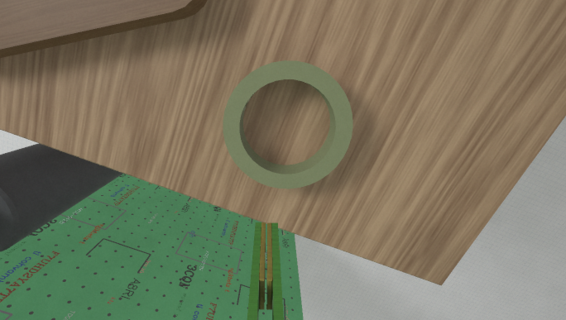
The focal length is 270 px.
Q1. Which is nearer to us in this shot, pixel (x=186, y=266) or pixel (x=512, y=93)?
A1. Pixel (x=512, y=93)

Q2. Estimate, in the real 3D scene, the distance from pixel (x=512, y=93) to pixel (x=202, y=184). Measure in inches.
A2. Approximately 10.9 inches

Q3. pixel (x=158, y=201) vs pixel (x=202, y=184), which is further away
A3. Pixel (x=158, y=201)

